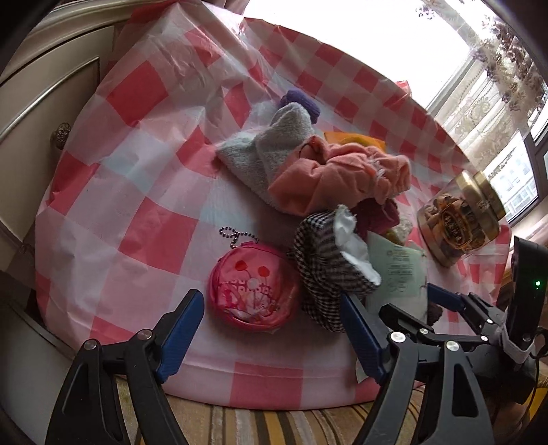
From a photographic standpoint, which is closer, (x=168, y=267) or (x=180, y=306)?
(x=180, y=306)

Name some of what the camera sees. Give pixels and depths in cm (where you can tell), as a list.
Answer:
- round desk (144, 178): 16.0 cm
- cream cabinet (38, 113)

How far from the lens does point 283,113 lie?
0.621 ft

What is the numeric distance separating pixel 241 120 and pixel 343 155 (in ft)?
0.58

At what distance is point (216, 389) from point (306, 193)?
0.548ft

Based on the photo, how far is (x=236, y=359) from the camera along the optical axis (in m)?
0.14

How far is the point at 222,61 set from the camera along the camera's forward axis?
0.19 m

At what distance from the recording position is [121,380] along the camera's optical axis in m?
0.10

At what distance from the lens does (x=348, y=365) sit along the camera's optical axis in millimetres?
159

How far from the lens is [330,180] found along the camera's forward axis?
0.514ft

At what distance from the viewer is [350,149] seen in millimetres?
171

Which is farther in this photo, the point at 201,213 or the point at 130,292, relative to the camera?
the point at 201,213

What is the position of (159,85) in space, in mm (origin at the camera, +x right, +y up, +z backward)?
(-112, 153, -152)

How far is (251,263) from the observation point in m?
0.15

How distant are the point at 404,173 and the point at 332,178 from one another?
9.5 cm

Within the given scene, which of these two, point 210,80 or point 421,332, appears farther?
point 210,80

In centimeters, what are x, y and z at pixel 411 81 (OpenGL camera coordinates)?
(41.0, 44.9, -38.2)

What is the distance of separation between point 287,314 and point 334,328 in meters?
0.04
